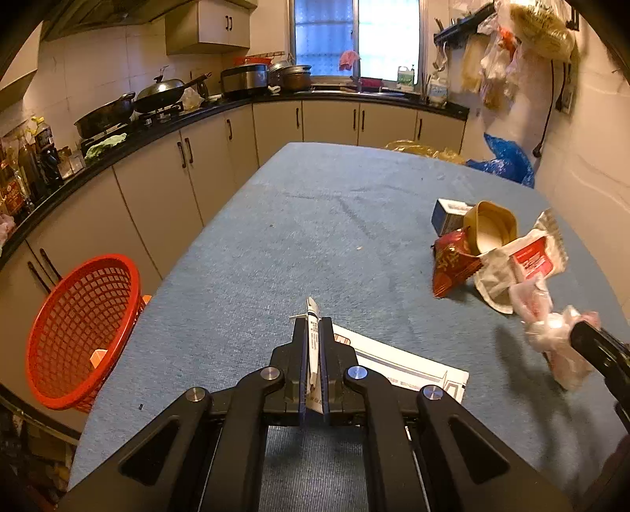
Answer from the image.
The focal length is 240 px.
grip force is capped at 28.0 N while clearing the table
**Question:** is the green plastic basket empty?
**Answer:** the basket is actually red-orange, and there's something small and pale inside it.

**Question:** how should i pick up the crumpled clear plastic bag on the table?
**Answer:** pinch a loose fold and lift slowly

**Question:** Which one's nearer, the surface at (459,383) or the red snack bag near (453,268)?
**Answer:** surface at (459,383)

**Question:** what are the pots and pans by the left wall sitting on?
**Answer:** they're sitting on the stove on the dark countertop.

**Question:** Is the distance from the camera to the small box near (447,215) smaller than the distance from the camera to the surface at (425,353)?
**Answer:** No

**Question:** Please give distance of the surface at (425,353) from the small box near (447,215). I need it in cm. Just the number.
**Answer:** 16.0

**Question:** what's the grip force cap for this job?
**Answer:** 28.0 N

